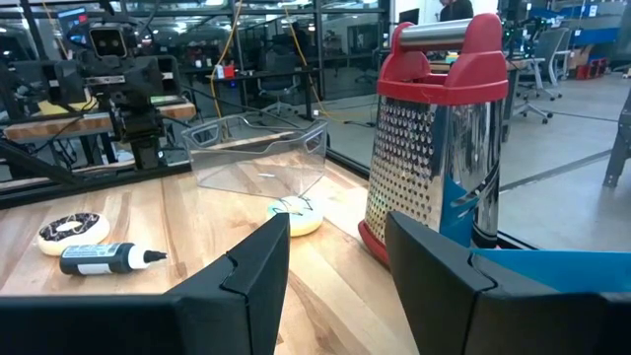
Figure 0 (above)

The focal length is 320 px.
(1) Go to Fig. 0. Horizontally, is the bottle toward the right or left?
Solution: Left
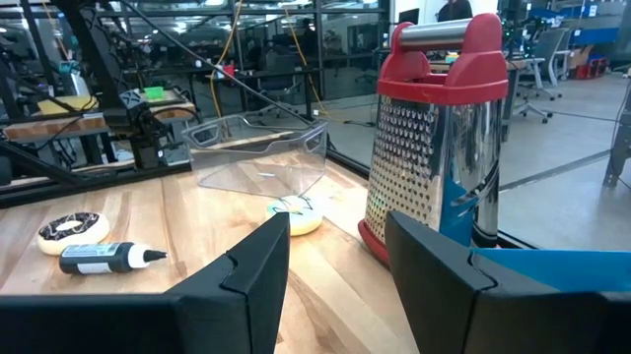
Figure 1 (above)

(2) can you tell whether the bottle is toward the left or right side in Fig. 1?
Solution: Left
